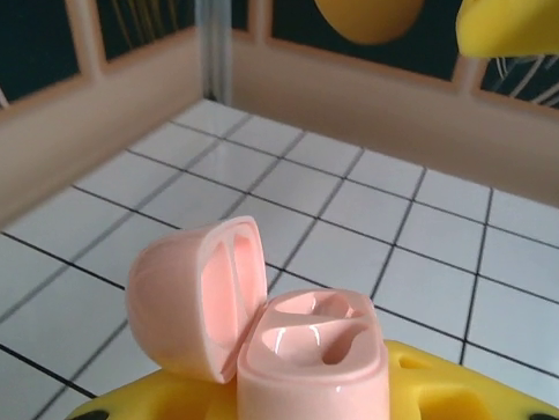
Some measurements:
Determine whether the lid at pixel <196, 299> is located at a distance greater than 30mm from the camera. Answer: yes
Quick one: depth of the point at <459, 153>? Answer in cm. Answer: 71.4cm
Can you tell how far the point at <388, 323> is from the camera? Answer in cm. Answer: 45.4cm
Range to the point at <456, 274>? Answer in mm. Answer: 510mm
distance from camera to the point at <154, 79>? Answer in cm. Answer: 71.9cm
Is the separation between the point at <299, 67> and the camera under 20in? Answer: no
